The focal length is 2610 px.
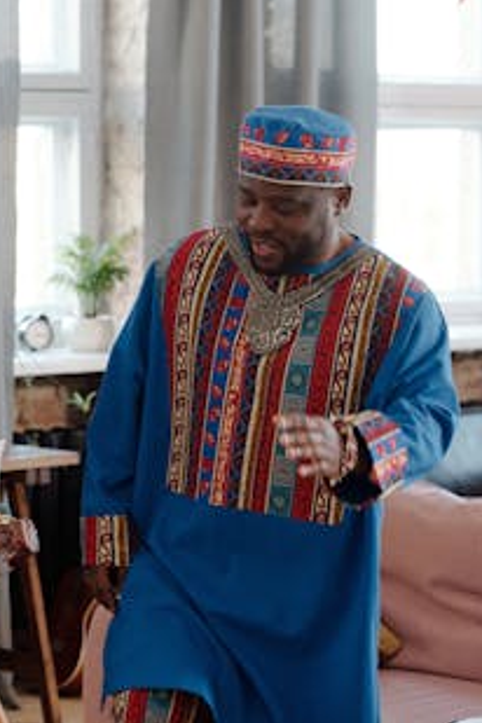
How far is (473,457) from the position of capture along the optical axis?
7103 millimetres

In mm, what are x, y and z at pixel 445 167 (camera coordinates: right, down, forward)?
(674, -639, 8635)

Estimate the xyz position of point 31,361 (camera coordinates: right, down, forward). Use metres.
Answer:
(-0.57, 0.00, 7.12)

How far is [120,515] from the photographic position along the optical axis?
394 cm

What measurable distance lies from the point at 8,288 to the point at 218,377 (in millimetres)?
3038

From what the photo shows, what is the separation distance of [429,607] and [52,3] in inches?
120

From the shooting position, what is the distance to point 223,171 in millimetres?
7381

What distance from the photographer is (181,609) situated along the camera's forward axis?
384 cm

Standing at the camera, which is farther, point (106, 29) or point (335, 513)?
point (106, 29)

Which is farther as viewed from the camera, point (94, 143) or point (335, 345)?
point (94, 143)

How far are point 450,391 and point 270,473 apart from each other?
289 mm

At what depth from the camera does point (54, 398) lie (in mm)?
7275

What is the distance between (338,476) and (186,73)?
3832mm

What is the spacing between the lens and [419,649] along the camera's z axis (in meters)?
5.01

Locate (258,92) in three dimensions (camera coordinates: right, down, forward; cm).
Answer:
(5, -76, 738)

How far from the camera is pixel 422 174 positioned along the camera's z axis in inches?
338

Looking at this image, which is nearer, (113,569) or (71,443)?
(113,569)

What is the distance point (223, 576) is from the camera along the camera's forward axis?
384cm

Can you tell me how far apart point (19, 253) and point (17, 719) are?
148 centimetres

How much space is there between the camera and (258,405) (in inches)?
151

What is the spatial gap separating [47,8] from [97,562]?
383 cm
